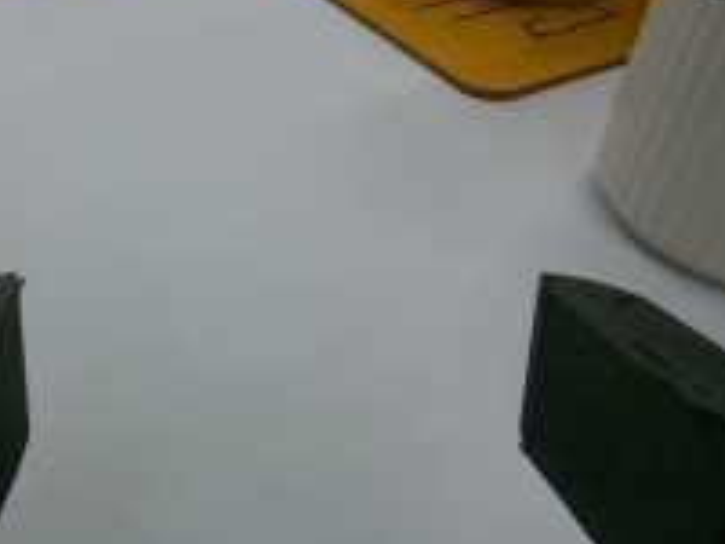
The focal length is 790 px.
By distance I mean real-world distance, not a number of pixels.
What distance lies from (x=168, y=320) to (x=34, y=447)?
4.7cm

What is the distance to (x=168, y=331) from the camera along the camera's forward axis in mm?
190

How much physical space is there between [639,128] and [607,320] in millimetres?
148

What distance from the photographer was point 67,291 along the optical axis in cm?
19.6

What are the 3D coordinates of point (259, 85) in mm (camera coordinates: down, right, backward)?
(-67, -38, -281)

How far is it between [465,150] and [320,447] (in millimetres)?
127

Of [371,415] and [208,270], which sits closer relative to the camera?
[371,415]

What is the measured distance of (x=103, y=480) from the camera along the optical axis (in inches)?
6.21

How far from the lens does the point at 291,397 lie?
0.18 metres

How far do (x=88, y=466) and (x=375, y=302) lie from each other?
8.4cm

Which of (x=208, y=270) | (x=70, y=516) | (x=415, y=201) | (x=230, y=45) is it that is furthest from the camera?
(x=230, y=45)

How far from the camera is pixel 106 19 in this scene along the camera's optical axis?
30.8 centimetres

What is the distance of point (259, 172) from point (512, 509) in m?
0.12

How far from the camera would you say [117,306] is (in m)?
0.19

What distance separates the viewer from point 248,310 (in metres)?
0.20

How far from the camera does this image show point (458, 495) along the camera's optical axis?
169 millimetres

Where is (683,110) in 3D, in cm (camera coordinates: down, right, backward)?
(-4.0, 7.7, -21.0)

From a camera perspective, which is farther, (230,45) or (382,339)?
(230,45)

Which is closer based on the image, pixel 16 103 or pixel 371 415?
pixel 371 415

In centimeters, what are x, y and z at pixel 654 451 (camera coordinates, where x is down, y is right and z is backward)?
(1.7, 2.8, -8.3)

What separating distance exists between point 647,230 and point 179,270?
5.01 inches

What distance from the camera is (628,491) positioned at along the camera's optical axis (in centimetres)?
8.7

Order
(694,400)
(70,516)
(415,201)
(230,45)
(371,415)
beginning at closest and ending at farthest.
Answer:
(694,400), (70,516), (371,415), (415,201), (230,45)
